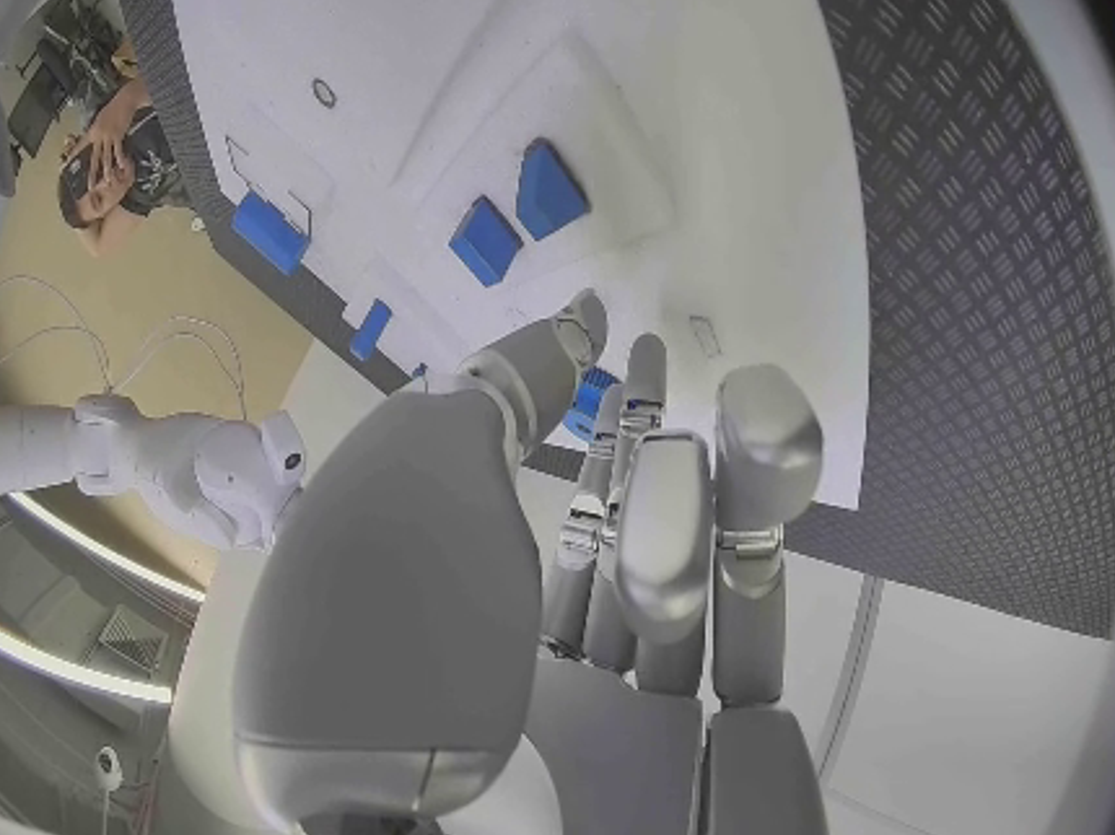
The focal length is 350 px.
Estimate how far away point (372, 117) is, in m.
0.105
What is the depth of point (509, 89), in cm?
8.1
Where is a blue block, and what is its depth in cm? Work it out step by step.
Position in the image: (551, 198)
Edge pixels: (521, 163), (565, 224)
Size in pixels = √((565 - 521)² + (224 - 163)²) = 75 px
Real size ≈ 1.9 cm
Distance from the camera = focal length × real size / size in pixels = 350 × 1.9 / 75 = 8.9 cm
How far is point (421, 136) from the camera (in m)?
0.109
